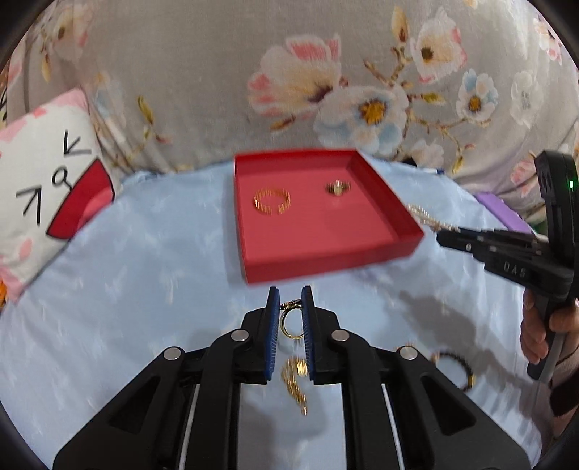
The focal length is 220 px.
**Question:** From the camera's point of view, is the spot at (149, 124) more than 30 cm away?
**Answer:** Yes.

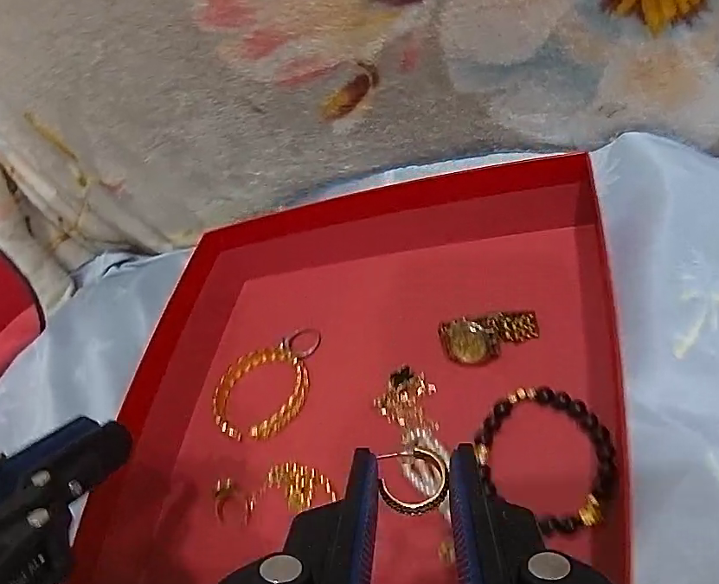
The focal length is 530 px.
**Question:** From the camera's point of view, is the spot at (86, 157) more than 60 cm away?
**Answer:** No.

